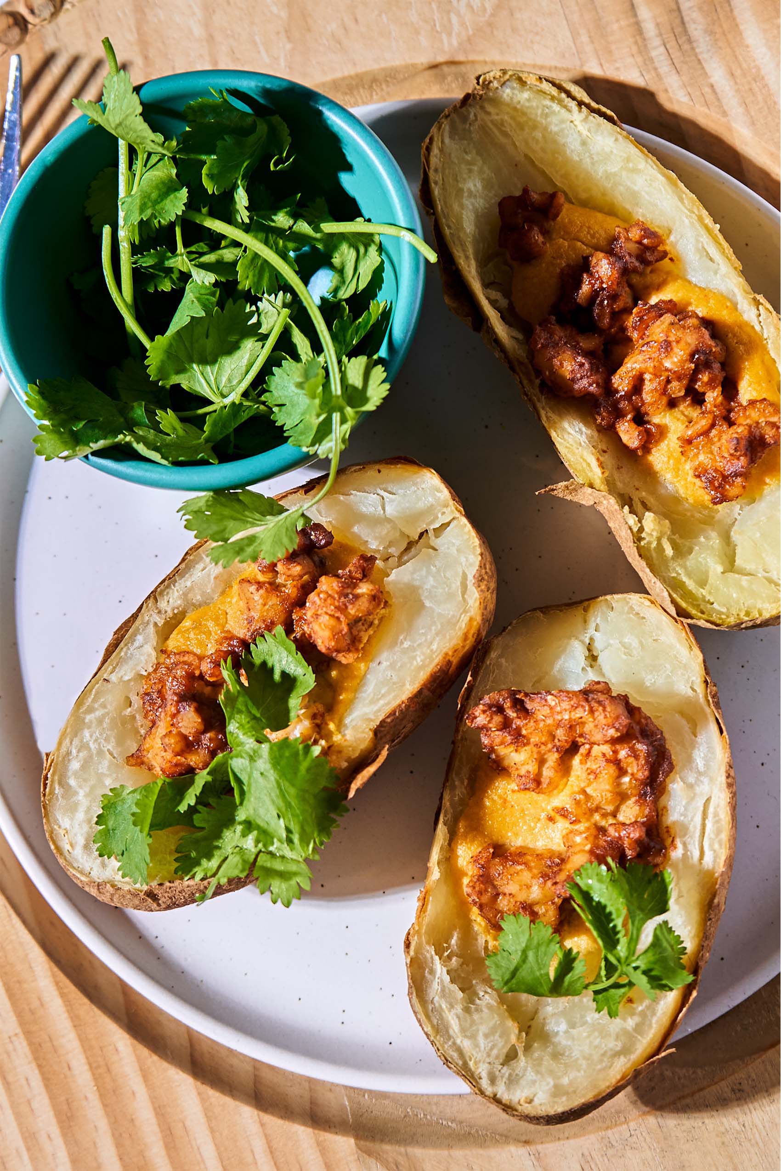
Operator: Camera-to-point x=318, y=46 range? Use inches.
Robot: 11.8
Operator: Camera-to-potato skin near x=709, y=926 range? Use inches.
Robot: 10.2
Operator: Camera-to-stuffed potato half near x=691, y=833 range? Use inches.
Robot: 10.3
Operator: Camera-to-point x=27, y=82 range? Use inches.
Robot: 12.0
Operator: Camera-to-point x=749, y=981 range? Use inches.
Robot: 11.0
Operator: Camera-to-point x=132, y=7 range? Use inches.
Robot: 11.9
